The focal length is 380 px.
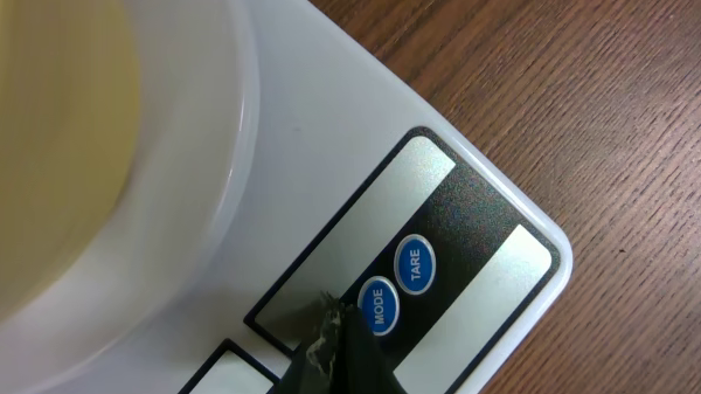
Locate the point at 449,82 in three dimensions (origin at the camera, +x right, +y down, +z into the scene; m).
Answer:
(0.032, -0.037, 0.121)

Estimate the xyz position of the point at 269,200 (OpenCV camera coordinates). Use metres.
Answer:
(-0.021, 0.001, 0.096)

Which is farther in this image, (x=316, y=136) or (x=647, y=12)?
(x=647, y=12)

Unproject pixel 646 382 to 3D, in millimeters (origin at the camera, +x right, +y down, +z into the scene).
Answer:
(92, 57, 117)

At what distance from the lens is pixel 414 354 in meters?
0.101

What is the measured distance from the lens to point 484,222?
0.331 ft

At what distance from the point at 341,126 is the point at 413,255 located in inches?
1.50

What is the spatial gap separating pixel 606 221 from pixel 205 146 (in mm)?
120

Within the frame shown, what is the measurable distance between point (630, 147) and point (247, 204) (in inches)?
4.70

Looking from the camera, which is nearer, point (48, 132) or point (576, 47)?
point (48, 132)

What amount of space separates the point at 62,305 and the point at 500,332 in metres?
0.106

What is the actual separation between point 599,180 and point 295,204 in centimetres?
9.6

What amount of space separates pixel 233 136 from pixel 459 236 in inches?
2.45

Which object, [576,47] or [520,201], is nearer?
[520,201]

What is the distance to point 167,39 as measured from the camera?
8.4 cm

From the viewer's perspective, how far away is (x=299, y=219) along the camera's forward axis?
0.097 m

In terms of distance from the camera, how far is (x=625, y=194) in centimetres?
11.9

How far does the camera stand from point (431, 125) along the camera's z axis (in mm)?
99

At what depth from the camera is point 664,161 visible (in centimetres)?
12.0

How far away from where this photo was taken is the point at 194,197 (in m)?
0.084

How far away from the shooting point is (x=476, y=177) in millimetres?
100
